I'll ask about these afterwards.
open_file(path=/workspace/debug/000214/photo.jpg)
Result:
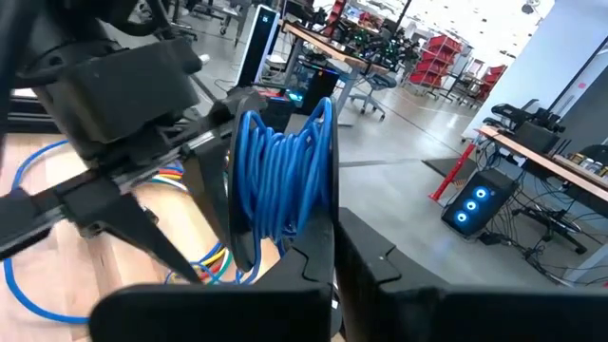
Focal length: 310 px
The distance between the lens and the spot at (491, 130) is 249cm.
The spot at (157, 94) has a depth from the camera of 15cm.
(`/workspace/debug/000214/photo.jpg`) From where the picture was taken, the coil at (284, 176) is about 10cm away.
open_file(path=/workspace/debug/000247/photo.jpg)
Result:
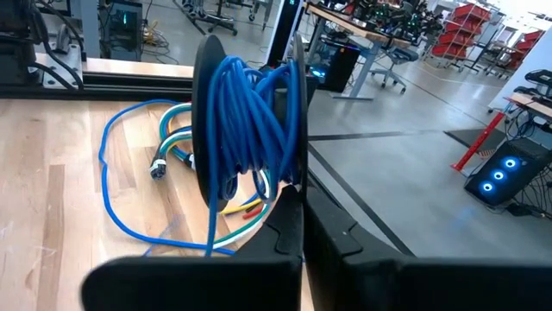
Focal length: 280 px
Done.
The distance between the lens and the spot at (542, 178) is 263cm.
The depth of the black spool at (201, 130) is 10cm.
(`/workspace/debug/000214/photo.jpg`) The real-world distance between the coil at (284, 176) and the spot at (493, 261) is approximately 271cm.
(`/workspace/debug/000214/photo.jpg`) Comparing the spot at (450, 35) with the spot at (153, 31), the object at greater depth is the spot at (450, 35).
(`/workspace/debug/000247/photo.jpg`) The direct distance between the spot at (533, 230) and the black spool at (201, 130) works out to 288cm.
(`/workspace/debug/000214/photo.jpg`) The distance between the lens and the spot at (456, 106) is 568cm.
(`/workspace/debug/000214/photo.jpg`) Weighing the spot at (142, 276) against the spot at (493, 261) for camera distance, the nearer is the spot at (142, 276).
